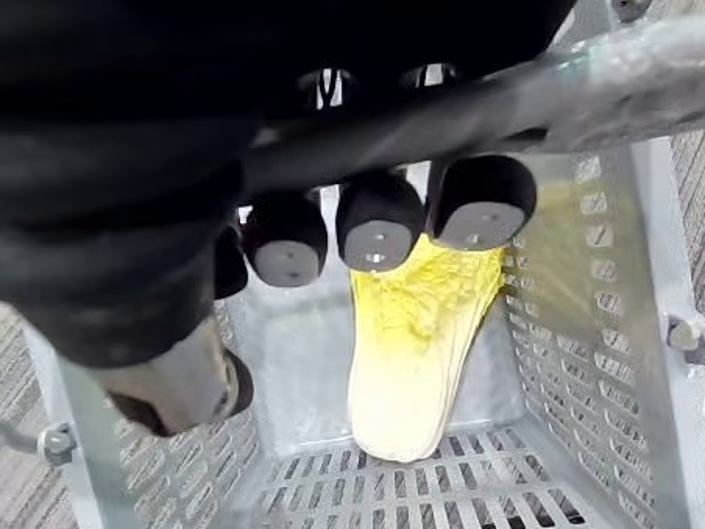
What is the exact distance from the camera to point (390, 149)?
0.255ft

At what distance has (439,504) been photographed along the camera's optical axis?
274 millimetres

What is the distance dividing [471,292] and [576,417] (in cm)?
9.9

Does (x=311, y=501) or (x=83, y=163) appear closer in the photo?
(x=83, y=163)

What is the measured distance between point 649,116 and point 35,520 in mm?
807

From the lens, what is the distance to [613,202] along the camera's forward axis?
7.73 inches

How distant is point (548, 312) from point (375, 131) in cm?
23.6

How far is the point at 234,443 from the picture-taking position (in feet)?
1.05

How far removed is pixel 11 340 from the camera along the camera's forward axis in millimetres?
705

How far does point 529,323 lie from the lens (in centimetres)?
31.4

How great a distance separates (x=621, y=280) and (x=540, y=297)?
90 mm

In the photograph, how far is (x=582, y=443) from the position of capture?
0.874 feet

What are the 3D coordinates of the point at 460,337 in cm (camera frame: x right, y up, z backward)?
(7.3, -5.0, -33.2)

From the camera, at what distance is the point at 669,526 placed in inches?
7.77

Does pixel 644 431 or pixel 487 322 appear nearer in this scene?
pixel 644 431

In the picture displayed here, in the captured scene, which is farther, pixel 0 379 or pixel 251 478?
pixel 0 379

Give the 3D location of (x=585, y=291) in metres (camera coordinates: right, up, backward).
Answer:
(0.105, -0.013, -0.232)

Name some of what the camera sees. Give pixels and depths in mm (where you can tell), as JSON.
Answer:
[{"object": "yellow-white cabbage", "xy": [410, 353]}, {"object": "grey plastic basket", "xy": [590, 365], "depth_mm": 242}]
